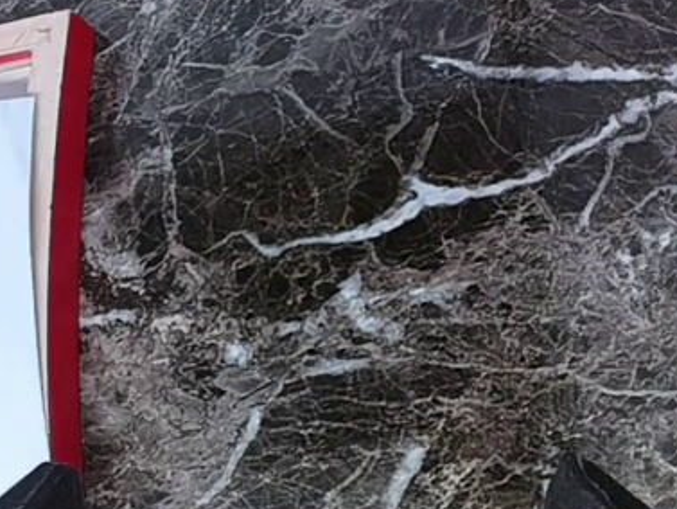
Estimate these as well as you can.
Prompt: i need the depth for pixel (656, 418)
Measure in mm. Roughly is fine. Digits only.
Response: 176

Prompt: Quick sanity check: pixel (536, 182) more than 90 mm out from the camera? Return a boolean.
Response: True

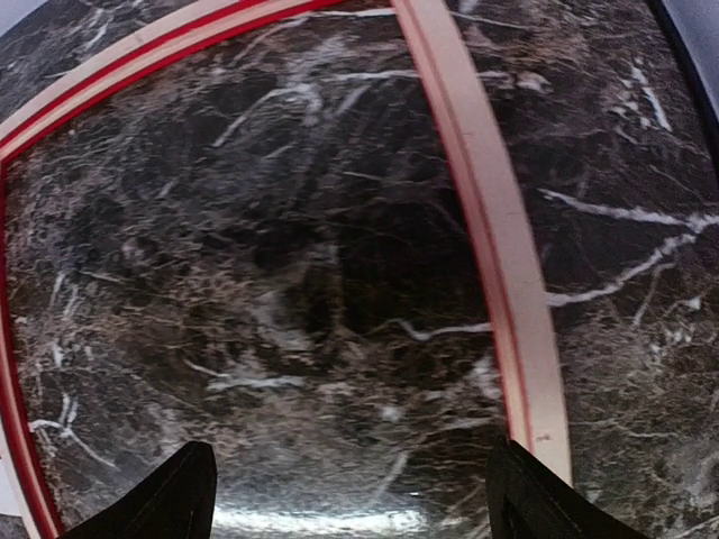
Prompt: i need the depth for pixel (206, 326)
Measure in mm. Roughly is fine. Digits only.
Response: 171

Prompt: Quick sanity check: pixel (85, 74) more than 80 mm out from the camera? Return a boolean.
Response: True

